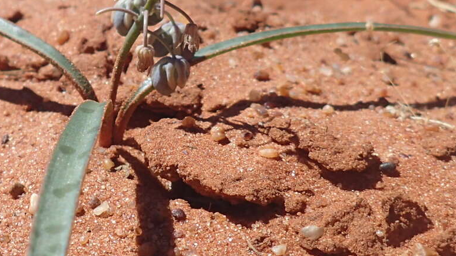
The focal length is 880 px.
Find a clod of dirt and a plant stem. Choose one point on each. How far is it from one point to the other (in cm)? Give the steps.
Clod of dirt: at (261, 170), depth ≈ 17.8 cm
Plant stem: at (129, 42), depth ≈ 17.0 cm
Gap across the image ≈ 3.7 cm
Depth gap = 17.8 − 17.0 = 0.8 cm
Straight-line distance = √(gap across the image² + depth gap²) = √(3.7² + 0.8²) = 3.8 cm
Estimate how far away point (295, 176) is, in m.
0.18
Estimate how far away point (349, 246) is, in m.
0.17
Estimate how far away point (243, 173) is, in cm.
17.7
